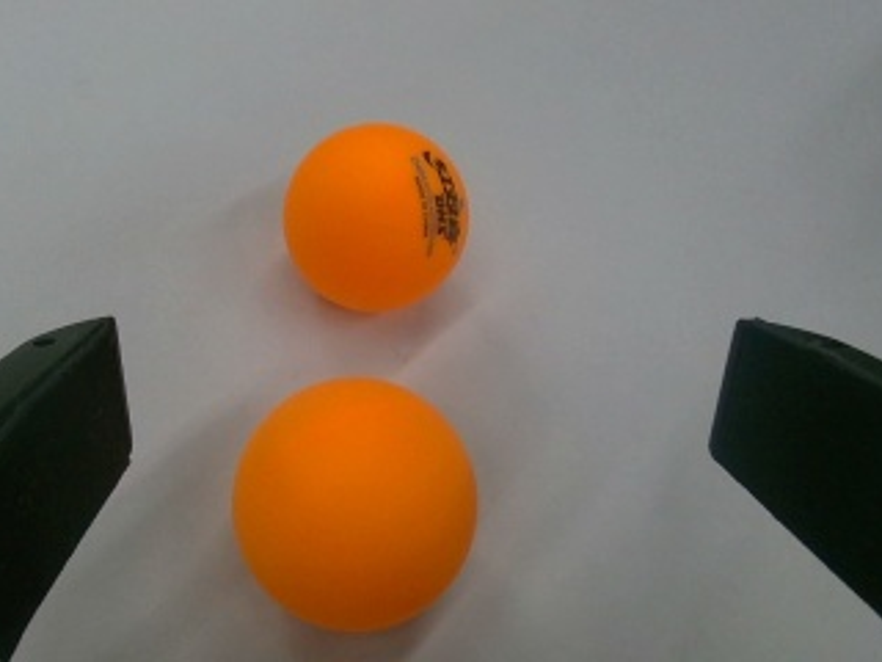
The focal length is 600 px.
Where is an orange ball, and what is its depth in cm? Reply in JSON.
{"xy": [354, 481], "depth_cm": 8.7}
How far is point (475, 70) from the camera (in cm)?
19.5
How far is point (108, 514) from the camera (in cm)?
11.3
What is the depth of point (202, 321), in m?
0.136
